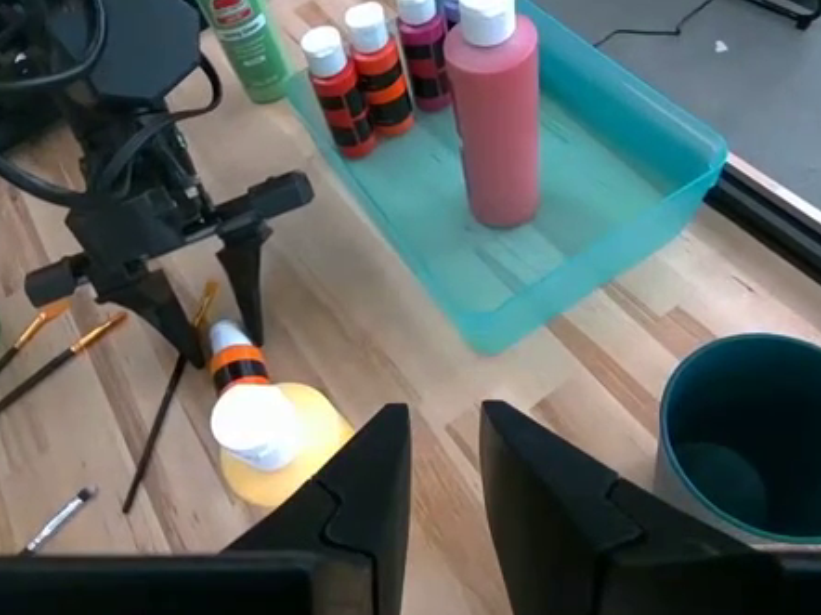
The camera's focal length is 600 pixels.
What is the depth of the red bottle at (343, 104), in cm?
44.0
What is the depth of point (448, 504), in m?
0.341
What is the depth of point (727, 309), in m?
0.362
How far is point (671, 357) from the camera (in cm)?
35.6
